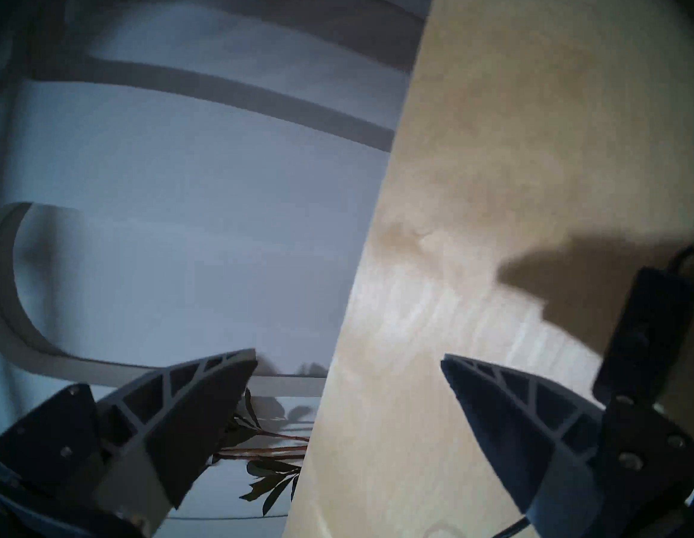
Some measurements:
- Is the separation between the point at (x=517, y=244) and the camera under 8.1 centimeters? (Y/N)
- N
- Is the separation between the point at (x=571, y=52) and the camera under 30 centimeters? (Y/N)
- Y
- Is the separation between the point at (x=398, y=166) and the camera under 20 centimeters? (Y/N)
- N
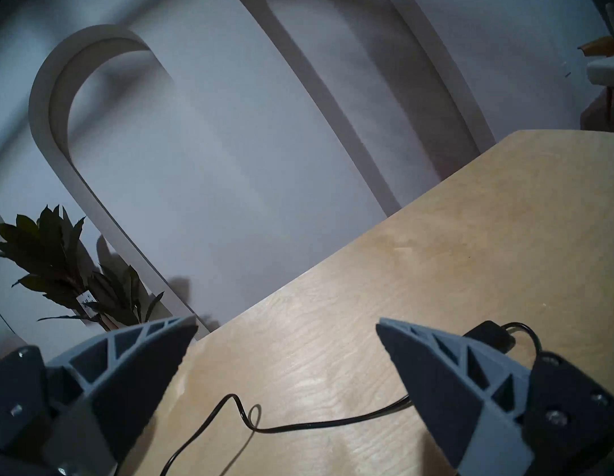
- Is the separation between the point at (x=462, y=80) and the camera under 68 centimeters? (Y/N)
- N
- Is the separation between the point at (x=383, y=16) and the camera under 80 centimeters? (Y/N)
- N
- Is the separation between the point at (x=395, y=393) and the camera under 9 centimeters? (Y/N)
- N
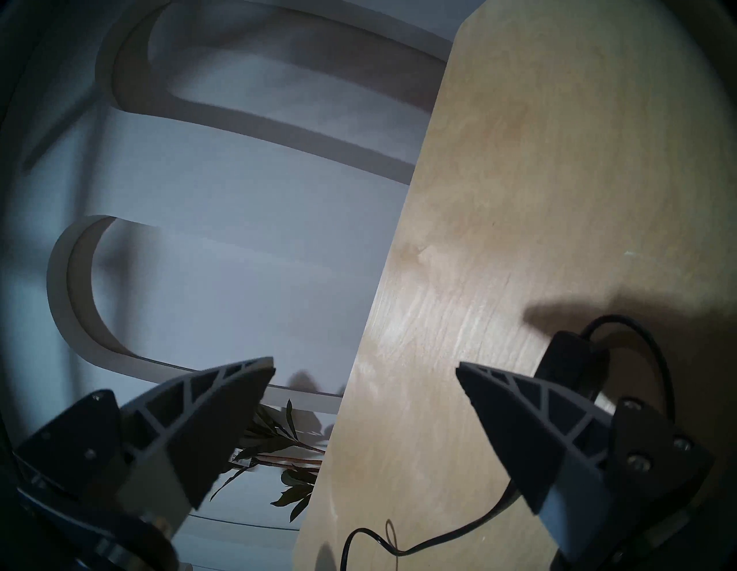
- Is the separation between the point at (x=454, y=551) and the camera under 8 centimeters? (Y/N)
- N
- Is the separation between the point at (x=273, y=298) and the camera under 80 centimeters? (Y/N)
- N
- Is the separation between the point at (x=326, y=102) and the camera under 94 centimeters? (Y/N)
- N
